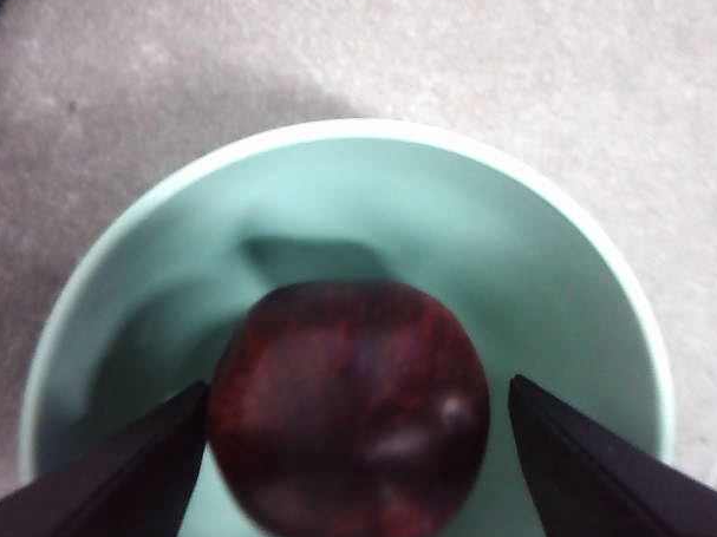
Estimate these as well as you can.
Q1. how about the plum at pixel (347,418), is it farther than 7.4 inches from the camera
Reply YES or NO.
A1. NO

Q2. What distance is there between the surface at (287,484) and the surface at (652,183)? A rough figure will do.
A2. 6 inches

Q3. Range to the surface at (59,253)? A rough figure will do.
A3. 6 inches

Q4. how far away is the surface at (436,339) from the plum at pixel (347,418)
A rough figure will do.
A4. 1 inch

Q5. Estimate the distance that separates the surface at (43,379) and the surface at (527,112). A rough figure will do.
A5. 6 inches

Q6. Range to the surface at (436,339)? A rough figure will do.
A6. 4 inches

